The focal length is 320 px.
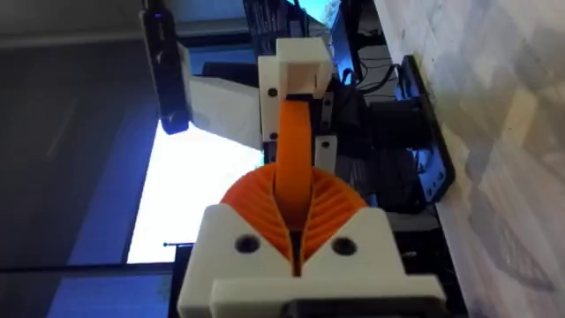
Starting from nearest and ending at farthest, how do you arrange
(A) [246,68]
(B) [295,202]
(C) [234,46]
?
(B) [295,202] → (A) [246,68] → (C) [234,46]

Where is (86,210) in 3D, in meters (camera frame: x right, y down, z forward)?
(-1.477, 0.417, 2.389)

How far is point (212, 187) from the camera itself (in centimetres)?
251.6

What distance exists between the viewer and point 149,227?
7.677 ft

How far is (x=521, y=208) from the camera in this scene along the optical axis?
10.05 inches

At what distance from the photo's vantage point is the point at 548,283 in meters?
0.231

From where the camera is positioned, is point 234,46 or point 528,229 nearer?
point 528,229

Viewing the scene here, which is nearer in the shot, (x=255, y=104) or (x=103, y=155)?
(x=255, y=104)

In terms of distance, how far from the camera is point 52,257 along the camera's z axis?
7.210ft

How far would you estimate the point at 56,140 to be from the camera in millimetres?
2736

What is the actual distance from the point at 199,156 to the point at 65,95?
1.493 metres

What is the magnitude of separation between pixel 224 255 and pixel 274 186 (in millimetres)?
44

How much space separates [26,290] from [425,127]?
2.640 m

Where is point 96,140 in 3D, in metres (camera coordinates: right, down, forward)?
(-1.609, -0.115, 2.736)

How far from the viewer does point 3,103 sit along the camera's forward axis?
295.8 cm

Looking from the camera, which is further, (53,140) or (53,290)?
(53,140)

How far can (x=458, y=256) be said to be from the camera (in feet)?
1.213

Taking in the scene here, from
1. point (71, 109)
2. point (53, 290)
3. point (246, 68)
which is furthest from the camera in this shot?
point (71, 109)

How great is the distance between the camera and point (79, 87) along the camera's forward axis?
306.6 centimetres

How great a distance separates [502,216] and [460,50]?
175 millimetres

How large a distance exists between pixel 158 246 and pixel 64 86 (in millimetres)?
1954

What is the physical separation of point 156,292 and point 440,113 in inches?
85.01

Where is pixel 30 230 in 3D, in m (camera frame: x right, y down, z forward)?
(-1.828, 0.548, 2.303)
